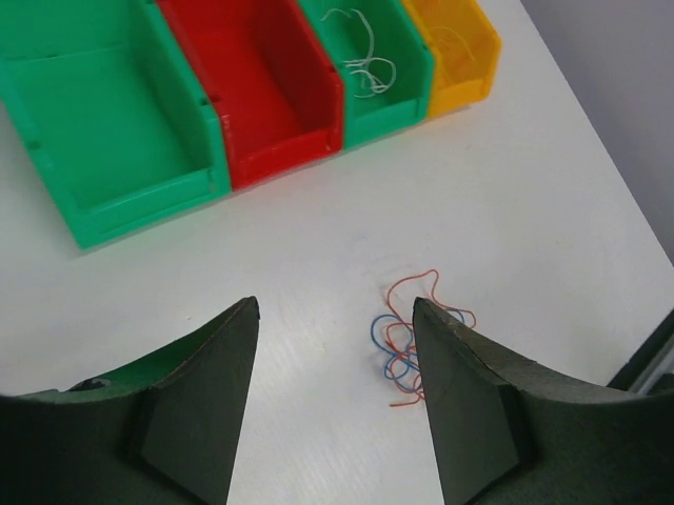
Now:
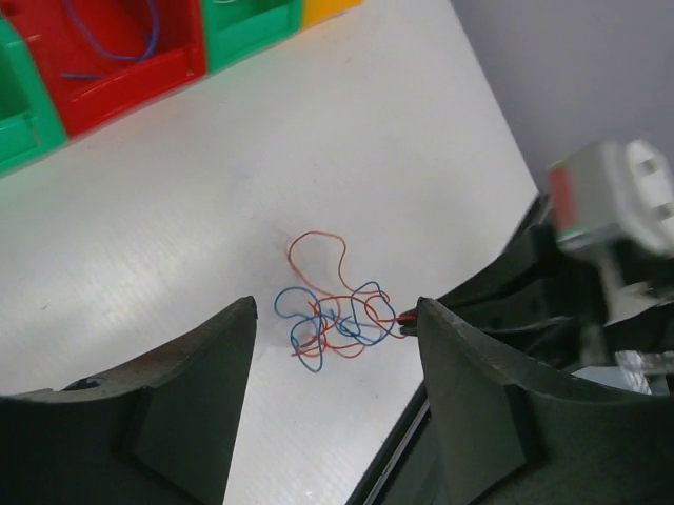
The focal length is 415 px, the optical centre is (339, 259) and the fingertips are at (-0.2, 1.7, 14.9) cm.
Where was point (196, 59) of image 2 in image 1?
[334, 138]
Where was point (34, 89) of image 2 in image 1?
[217, 152]
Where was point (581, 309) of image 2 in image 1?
out of view
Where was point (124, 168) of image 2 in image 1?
[268, 219]
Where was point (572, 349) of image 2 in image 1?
out of view
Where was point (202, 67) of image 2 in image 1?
[339, 145]
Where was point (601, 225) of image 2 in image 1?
out of view
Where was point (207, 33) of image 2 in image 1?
[346, 118]
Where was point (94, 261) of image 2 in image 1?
[232, 290]
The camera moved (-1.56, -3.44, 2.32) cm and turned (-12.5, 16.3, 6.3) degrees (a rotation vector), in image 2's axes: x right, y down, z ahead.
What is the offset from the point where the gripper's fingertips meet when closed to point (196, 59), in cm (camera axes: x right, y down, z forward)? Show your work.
Match in image 1: (334, 138)
Lens distortion: small
Corrected for the turn = (334, 138) rotated by (12.5, -16.3, -6.3) degrees = (184, 30)
Disparity in y = 30 - 59 = -29 px
Pixels from centre = 30 - 259 = -229 px
Depth = (focal length × move down - pixels from centre × move ahead) / disparity = (415 × (-3.44) - (-229) × 2.32) / (-29) = (-1427.6 - (-531.28)) / (-29) = -896.32 / (-29) = 30.9 cm
Right of the camera ≈ -10.8 cm
Down from the camera ≈ -15.1 cm
From the fingertips = (right, down, depth) - fingertips = (-10.8, -15.1, 30.9) - (-0.2, 1.7, 14.9) = (-10.6, -16.8, 16.0) cm
Between the fingers? no
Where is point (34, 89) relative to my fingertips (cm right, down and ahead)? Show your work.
Match in image 1: (217, 152)
Lens distortion: small
Corrected for the turn = (217, 152) rotated by (12.5, -16.3, -6.3) degrees = (33, 48)
Disparity in y = 48 - 89 = -41 px
Pixels from centre = 48 - 259 = -211 px
Depth = (focal length × move down - pixels from centre × move ahead) / disparity = (415 × (-3.44) - (-211) × 2.32) / (-41) = (-1427.6 - (-489.52)) / (-41) = -938.08 / (-41) = 22.9 cm
Right of the camera ≈ -17.1 cm
Down from the camera ≈ -9.5 cm
From the fingertips = (right, down, depth) - fingertips = (-17.1, -9.5, 22.9) - (-0.2, 1.7, 14.9) = (-16.9, -11.2, 8.0) cm
Between the fingers? no
